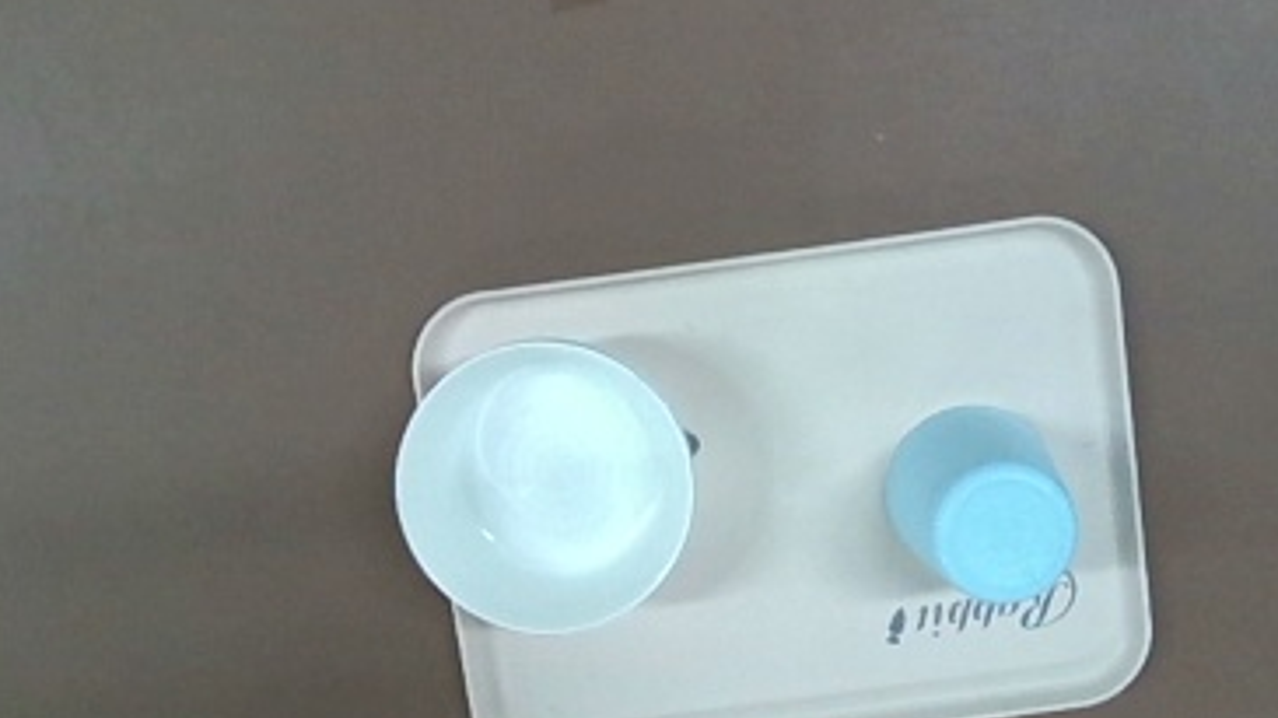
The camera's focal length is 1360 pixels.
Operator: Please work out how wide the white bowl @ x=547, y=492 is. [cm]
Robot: Roughly 12.1 centimeters.
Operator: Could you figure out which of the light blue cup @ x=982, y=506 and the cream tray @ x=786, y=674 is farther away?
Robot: The cream tray.
